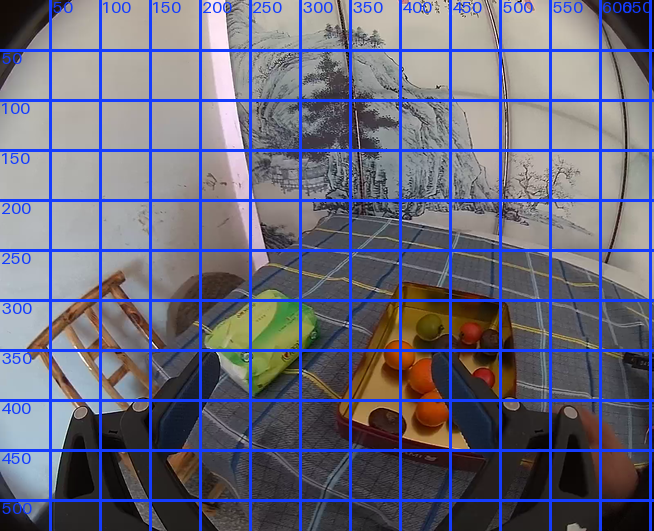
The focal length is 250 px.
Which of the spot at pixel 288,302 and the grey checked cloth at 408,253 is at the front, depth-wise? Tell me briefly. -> The spot at pixel 288,302 sits closer.
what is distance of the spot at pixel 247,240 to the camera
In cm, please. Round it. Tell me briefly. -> Close to 117 cm.
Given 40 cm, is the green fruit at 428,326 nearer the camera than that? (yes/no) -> Yes
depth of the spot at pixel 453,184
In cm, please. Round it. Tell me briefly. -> Approximately 70 cm.
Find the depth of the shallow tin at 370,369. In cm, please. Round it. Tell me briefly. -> Depth: 29 cm.
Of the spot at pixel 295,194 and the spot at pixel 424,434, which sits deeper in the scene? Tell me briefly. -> The spot at pixel 295,194.
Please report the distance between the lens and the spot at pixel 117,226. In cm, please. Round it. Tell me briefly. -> I'd estimate 61 cm.
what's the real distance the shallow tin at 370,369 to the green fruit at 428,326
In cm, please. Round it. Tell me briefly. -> 10 cm
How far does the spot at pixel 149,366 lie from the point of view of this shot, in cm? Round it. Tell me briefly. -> It's about 34 cm away.
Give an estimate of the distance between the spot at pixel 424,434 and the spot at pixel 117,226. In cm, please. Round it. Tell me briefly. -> Around 95 cm, point to point.
